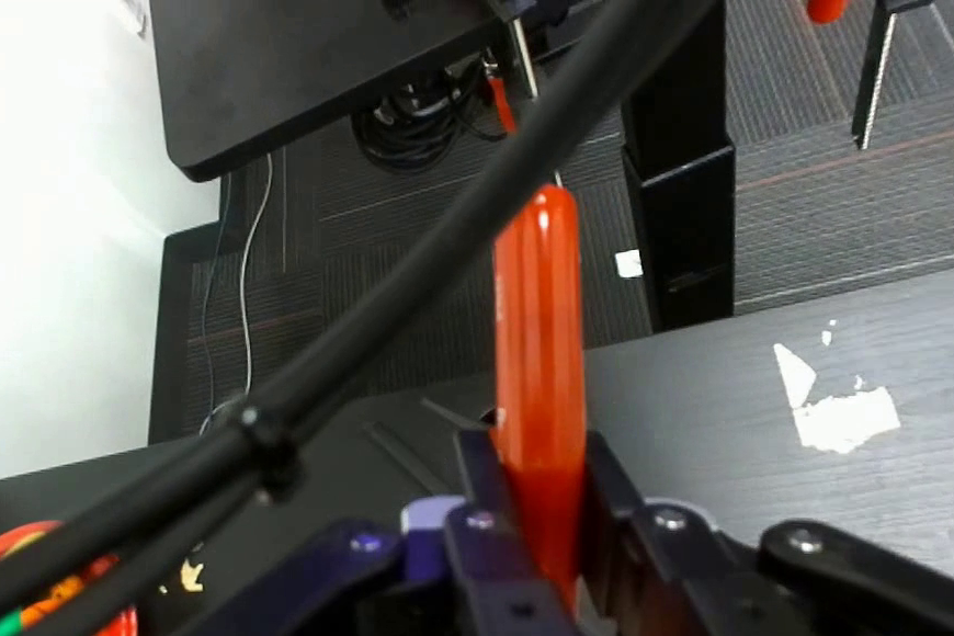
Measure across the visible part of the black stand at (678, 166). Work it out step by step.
Physical size ≈ 8.8 cm
Opposite edges: (624, 170), (734, 162)
Apparent size = √((734 − 624)² + (170 − 162)²) = 110 px
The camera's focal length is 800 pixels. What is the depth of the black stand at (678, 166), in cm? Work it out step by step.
Depth = focal length × physical size / apparent size = 800 × 8.8 / 110 = 64.0 cm
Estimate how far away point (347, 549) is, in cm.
11.7
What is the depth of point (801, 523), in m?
0.12
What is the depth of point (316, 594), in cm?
10.7
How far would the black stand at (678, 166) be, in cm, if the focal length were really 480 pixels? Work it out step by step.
Depth = focal length × physical size / apparent size = 480 × 8.8 / 110 = 38.4 cm
